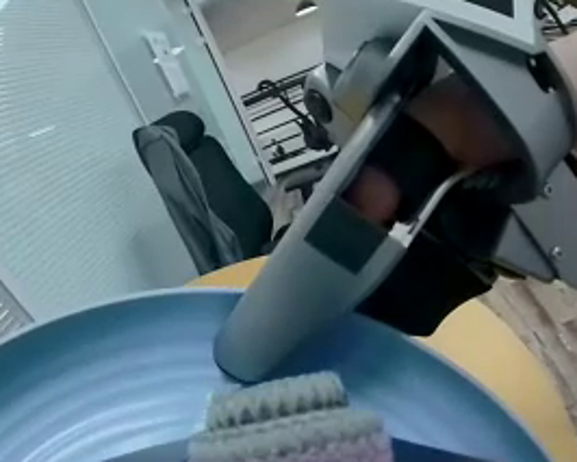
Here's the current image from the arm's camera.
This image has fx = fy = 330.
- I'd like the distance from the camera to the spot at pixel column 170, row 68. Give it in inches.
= 79.9
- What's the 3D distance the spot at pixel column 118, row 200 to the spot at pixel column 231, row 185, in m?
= 0.468
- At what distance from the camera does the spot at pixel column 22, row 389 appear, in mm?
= 103
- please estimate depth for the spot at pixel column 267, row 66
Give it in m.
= 4.491
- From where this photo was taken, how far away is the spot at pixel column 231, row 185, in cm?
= 138.3
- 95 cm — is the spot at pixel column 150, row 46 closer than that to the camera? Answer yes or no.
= no
